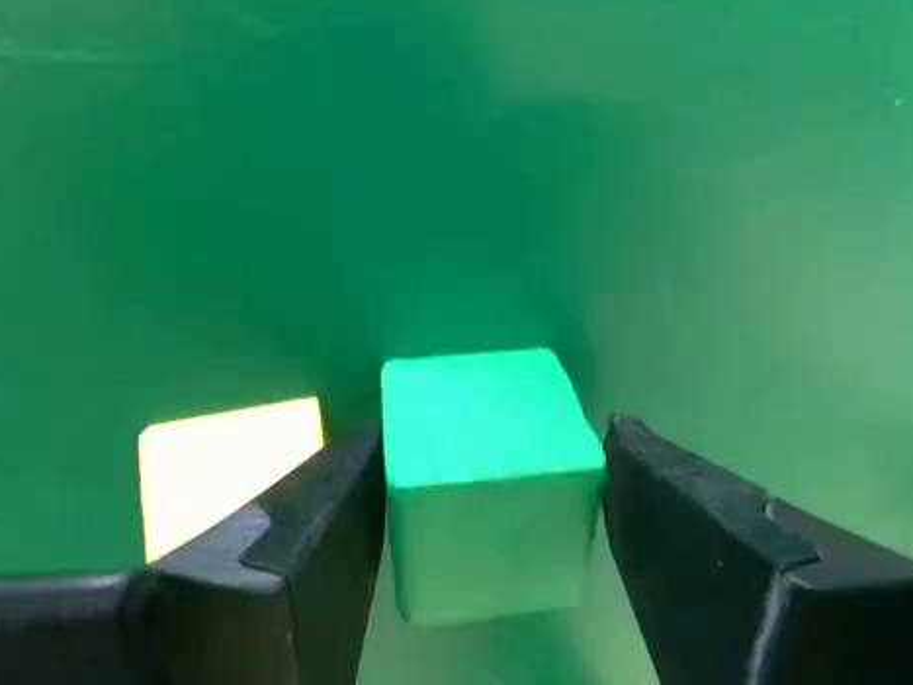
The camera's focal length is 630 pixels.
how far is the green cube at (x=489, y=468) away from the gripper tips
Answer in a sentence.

The gap between the jaw tips and the green cube at (x=489, y=468) is about 19 mm.

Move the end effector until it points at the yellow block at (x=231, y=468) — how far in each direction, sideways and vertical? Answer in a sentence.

To aim the arm at the yellow block at (x=231, y=468), jog it 46 mm to the left and 4 mm down.

